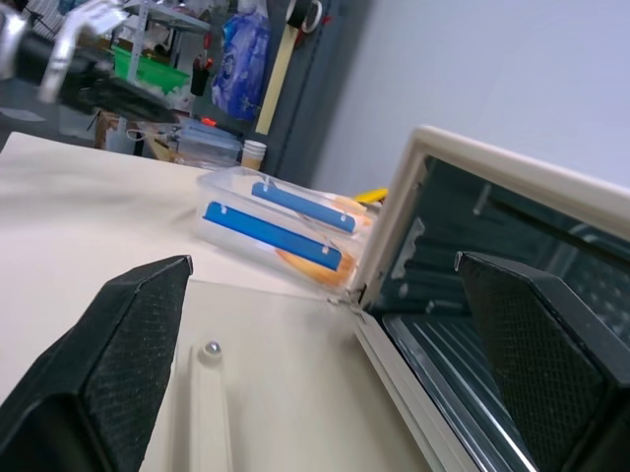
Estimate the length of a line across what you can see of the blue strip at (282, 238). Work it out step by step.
Actual size ~ 14.9 cm
Opposite edges: (207, 209), (339, 261)
Apparent size = sqrt((339 - 207)**2 + (261 - 209)**2) = 142 px
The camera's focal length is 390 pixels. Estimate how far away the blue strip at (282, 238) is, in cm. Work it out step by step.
Distance = focal length * actual size / apparent size = 390 * 14.9 / 142 = 40.9 cm
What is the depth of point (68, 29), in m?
0.36
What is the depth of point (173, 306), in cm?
8.8
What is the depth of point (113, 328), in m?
0.06
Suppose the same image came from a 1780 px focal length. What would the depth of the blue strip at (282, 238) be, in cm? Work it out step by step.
Distance = focal length * actual size / apparent size = 1780 * 14.9 / 142 = 186.8 cm
